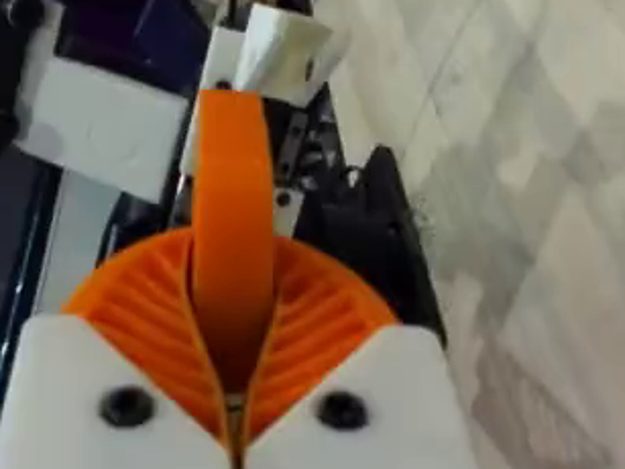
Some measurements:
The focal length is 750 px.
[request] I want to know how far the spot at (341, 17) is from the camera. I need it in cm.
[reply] 79.1
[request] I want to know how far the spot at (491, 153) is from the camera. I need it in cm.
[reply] 47.4
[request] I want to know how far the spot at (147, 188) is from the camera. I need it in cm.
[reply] 37.8
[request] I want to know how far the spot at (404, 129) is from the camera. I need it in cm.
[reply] 59.3
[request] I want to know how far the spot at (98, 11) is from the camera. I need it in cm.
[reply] 196.6
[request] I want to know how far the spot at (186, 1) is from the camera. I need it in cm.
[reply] 97.1
